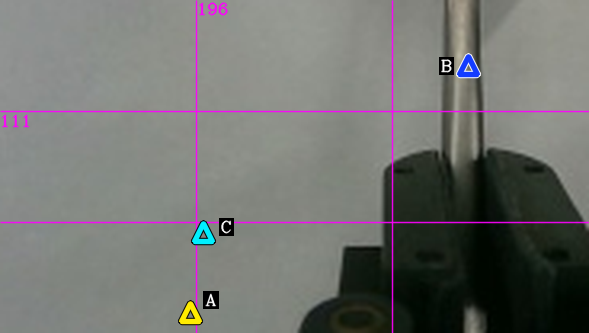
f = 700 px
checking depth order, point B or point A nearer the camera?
point B
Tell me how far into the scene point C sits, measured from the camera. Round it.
13 cm
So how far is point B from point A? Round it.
7 cm
